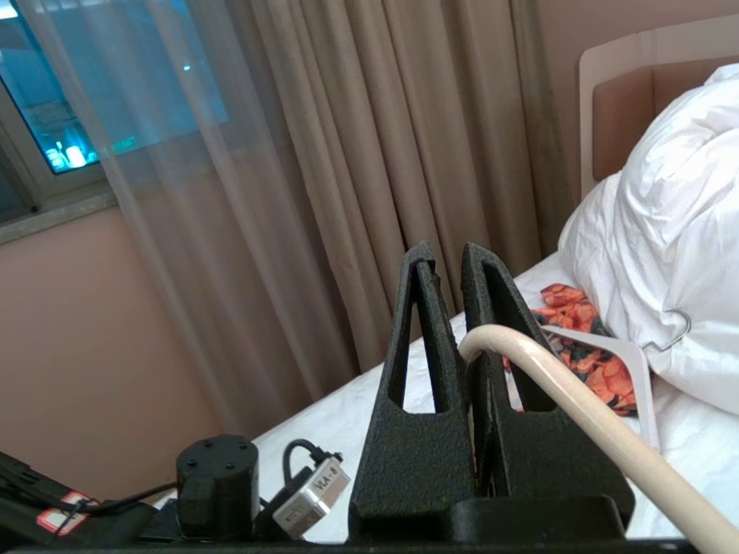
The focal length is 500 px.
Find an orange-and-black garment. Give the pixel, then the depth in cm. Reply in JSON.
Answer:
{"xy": [591, 347], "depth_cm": 93.9}

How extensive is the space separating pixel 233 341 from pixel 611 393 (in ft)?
4.04

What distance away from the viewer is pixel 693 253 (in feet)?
2.63

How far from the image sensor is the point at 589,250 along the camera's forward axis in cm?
111.0

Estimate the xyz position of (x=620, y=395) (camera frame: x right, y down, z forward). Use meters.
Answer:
(0.452, 0.214, 0.845)

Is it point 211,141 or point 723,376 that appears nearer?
point 723,376

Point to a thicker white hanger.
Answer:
[637,368]

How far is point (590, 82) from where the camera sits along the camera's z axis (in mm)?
1429

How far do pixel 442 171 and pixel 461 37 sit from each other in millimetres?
500

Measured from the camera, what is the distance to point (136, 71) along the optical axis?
1394mm

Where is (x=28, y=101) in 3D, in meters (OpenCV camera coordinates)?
(-0.913, -0.473, 1.395)

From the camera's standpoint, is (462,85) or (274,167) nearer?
(274,167)

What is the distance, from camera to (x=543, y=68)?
1.95 meters

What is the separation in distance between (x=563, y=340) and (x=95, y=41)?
139.2 cm

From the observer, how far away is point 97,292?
1474 millimetres

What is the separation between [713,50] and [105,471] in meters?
2.25

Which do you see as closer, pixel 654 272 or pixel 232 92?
pixel 654 272

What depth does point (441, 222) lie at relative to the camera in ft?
6.24

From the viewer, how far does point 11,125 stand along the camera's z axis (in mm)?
1376
